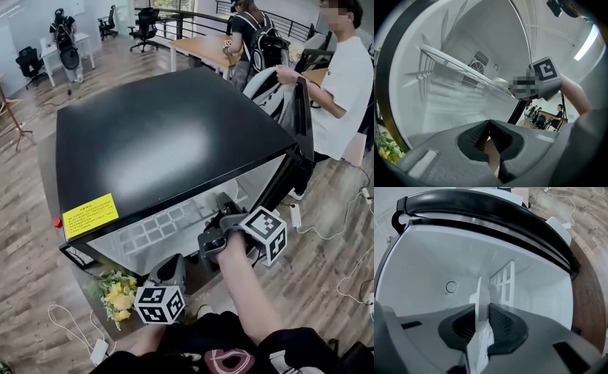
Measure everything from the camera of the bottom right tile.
Query: What's the depth to the point at (456,246)? Answer in mm. Number only.
Result: 92
Query: What's the camera depth reading for the point at (464,293)? Answer in mm. Number only.
Result: 248
Query: Depth ordering question: the point at (520,306) in front of the point at (457,238) relative to the camera? True or false?
Result: false
Query: Who is nearer to the camera, the point at (492,240) or the point at (520,276)?
Result: point at (492,240)
Query: what depth is the point at (517,272) at
Answer in mm. Number only.
Result: 164
Query: Could you tell me how far apart the point at (520,276) and the point at (520,306) really are? Answer in mm. Number only.
Result: 186
